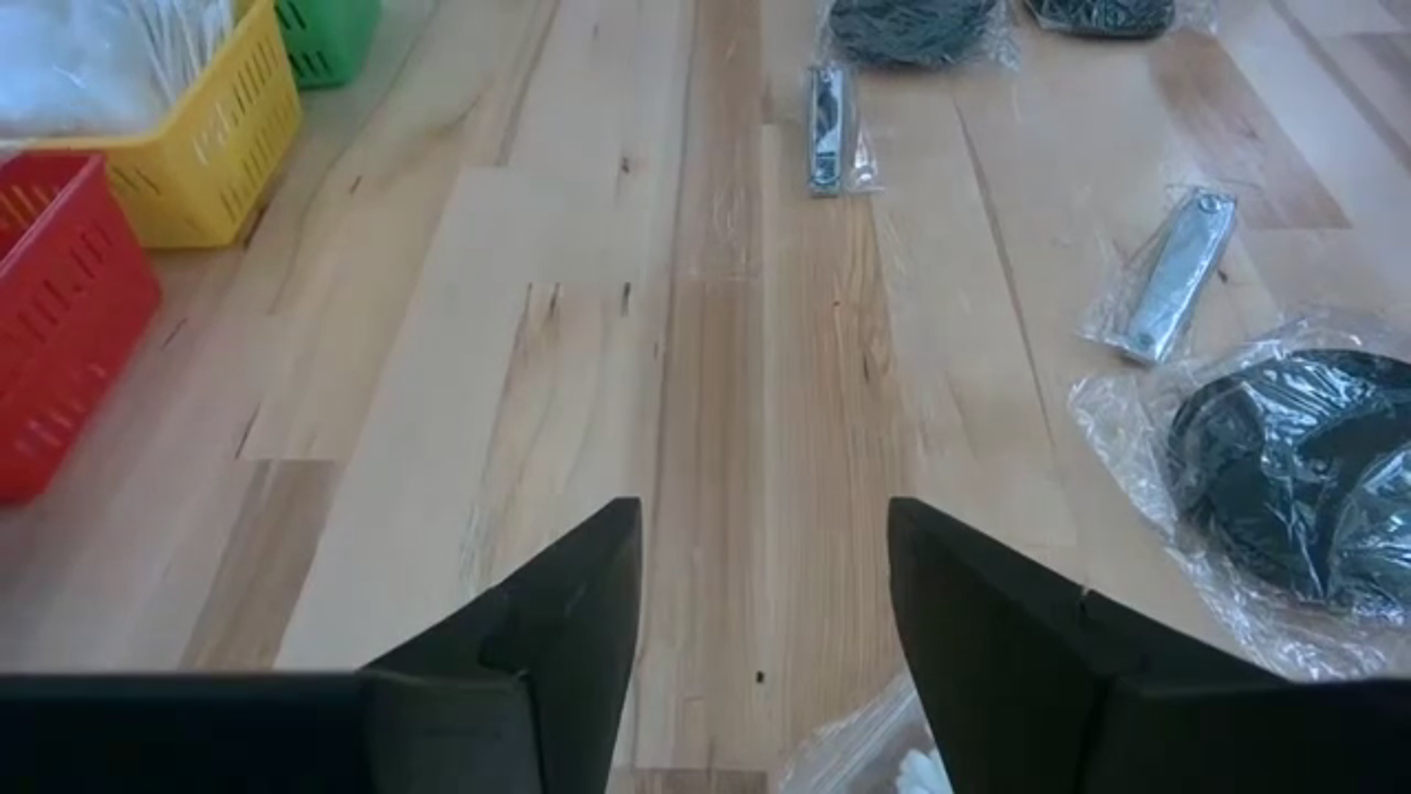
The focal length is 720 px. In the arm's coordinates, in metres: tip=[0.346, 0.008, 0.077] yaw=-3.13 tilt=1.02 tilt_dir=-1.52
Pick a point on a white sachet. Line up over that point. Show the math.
White sachet: pixel (885, 748)
Where the gripper would land: (778, 698)
Gap right in the image ≈ 0.025 m
Gap up in the image ≈ -0.012 m
Image right, in the arm's axes = (cos(yaw), sin(yaw)) = (cos(-3.13), sin(-3.13)) = (-1.000, -0.012)
Image up, in the arm's axes = (-sin(yaw), cos(yaw)) = (0.012, -1.000)
Move = gap right * image right + gap up * image up = 0.025 * (-1.000, -0.012) + (-0.012) * (0.012, -1.000) = (-0.025, 0.012) m
Goal = tip + move = (0.346, 0.008) + (-0.025, 0.012) = (0.321, 0.020) m
Distance to move = sqrt((-0.025)^2 + 0.012^2) = 0.028 m
Lined up to begin with (within 0.02 m)? 0.028 >= 0.02, so no
